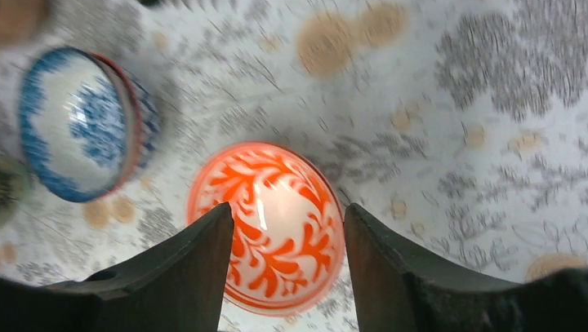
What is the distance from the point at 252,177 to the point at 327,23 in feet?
0.408

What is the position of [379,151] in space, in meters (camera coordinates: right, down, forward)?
(0.060, -0.010, 0.252)

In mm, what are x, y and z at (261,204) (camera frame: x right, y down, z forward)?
(-25, 30, 273)

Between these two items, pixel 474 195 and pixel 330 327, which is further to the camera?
pixel 330 327

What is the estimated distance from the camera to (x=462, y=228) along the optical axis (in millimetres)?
236

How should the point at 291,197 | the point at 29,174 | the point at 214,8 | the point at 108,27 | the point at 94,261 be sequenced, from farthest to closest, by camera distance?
the point at 29,174 → the point at 94,261 → the point at 108,27 → the point at 214,8 → the point at 291,197

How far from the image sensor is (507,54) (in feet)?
0.710

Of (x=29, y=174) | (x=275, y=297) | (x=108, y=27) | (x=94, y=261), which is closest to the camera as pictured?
(x=275, y=297)

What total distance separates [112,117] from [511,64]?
0.310m

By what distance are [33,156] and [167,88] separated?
125 millimetres

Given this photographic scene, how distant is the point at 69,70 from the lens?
283 mm

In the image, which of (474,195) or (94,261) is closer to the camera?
(474,195)

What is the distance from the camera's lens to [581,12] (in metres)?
0.201

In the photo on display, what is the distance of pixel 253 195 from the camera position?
0.270 m

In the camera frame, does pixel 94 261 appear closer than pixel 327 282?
No

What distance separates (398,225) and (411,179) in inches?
1.35

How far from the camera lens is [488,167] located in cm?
22.7

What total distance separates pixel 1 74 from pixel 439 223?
0.493 metres

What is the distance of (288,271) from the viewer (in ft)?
0.819

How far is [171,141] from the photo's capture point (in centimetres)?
32.0

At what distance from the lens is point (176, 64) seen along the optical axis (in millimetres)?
309

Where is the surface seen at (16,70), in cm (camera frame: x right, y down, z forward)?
(-31.4, -10.8, 39.2)
